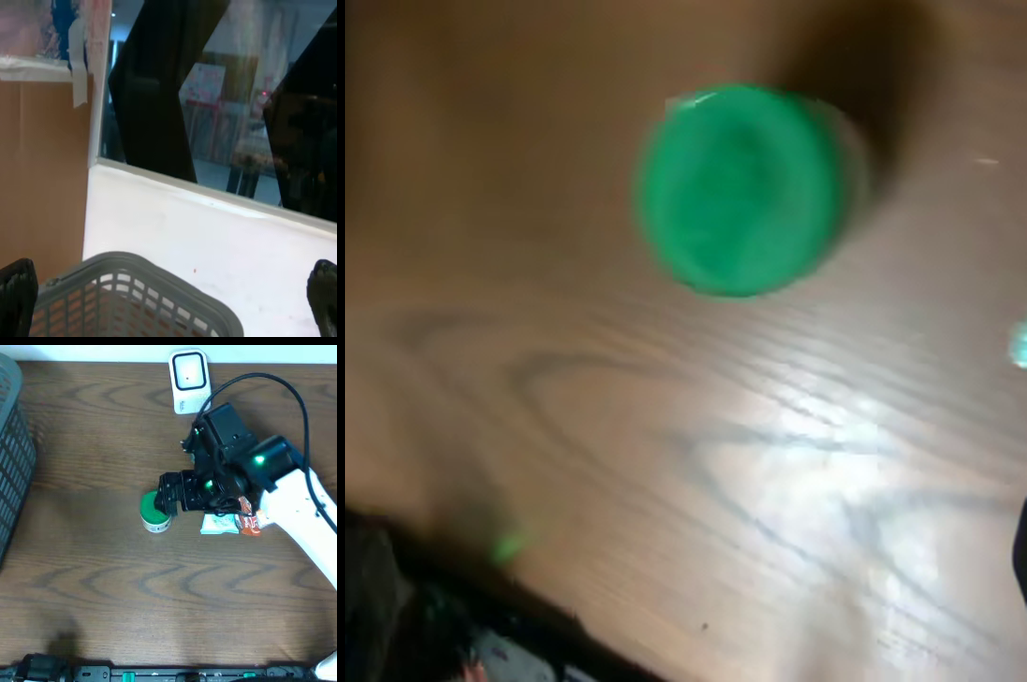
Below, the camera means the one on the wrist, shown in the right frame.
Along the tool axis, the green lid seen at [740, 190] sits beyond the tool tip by 0.113 meters.
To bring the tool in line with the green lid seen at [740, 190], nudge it right.
